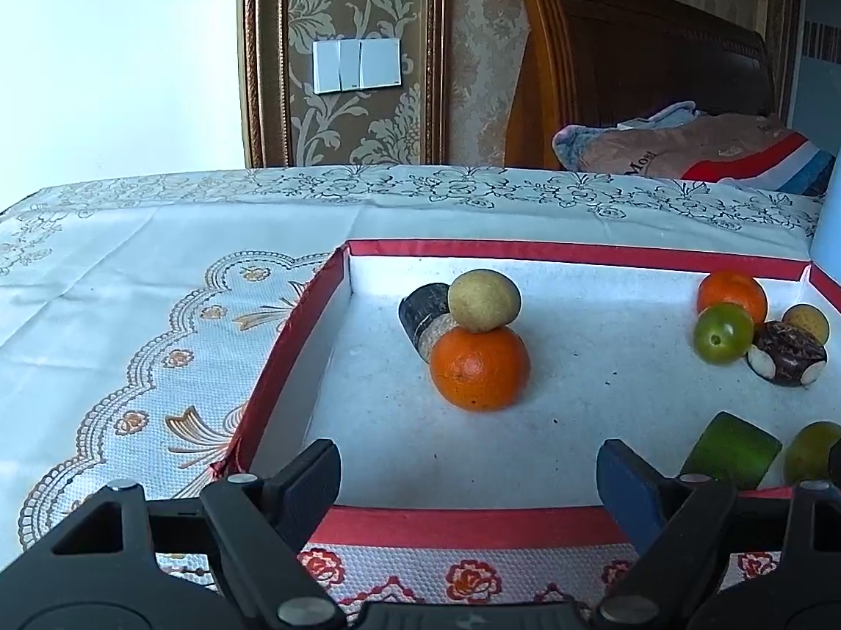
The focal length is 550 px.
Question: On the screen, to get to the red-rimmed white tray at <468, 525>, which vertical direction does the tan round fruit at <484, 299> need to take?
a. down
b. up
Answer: a

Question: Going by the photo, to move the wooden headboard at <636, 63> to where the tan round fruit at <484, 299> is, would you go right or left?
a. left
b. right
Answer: a

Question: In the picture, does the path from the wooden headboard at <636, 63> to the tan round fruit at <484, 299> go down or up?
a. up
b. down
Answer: b

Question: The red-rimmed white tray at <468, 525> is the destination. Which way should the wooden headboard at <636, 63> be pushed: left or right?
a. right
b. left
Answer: b

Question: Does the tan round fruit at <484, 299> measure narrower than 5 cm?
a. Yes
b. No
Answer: a

